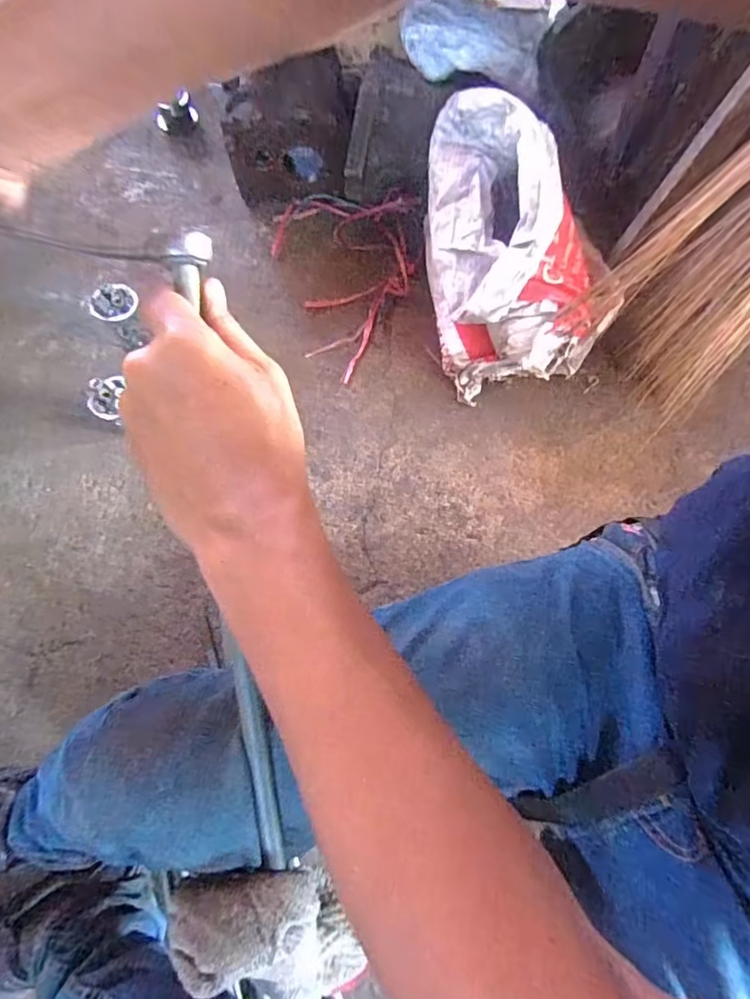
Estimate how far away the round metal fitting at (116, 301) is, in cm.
84.3
